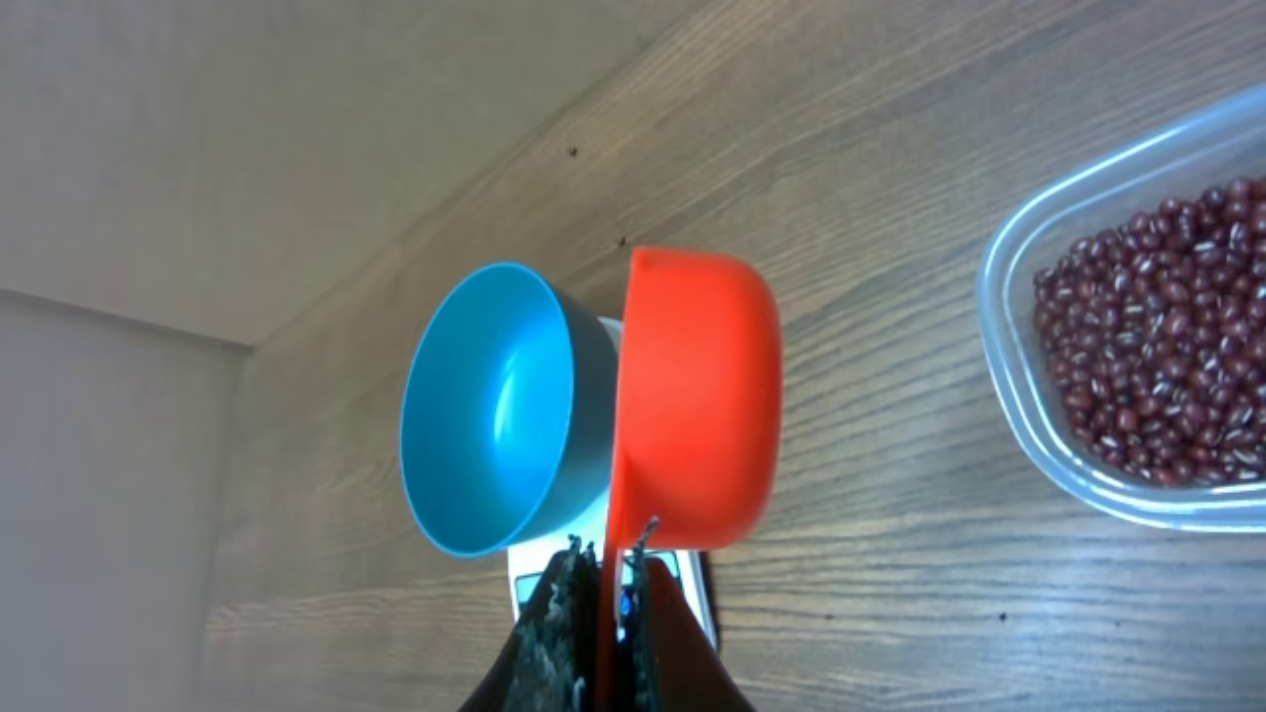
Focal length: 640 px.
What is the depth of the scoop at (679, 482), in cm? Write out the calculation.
True size ≈ 2.6 cm
Edge pixels: (614, 477), (769, 490)
Size in the image = sqrt((769 - 614)^2 + (490 - 477)^2) = 156 px
Distance from the camera = focal length * true size / size in the image = 640 * 2.6 / 156 = 10.7 cm
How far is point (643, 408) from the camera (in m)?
0.10
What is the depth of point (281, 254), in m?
0.72
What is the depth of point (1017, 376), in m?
0.21
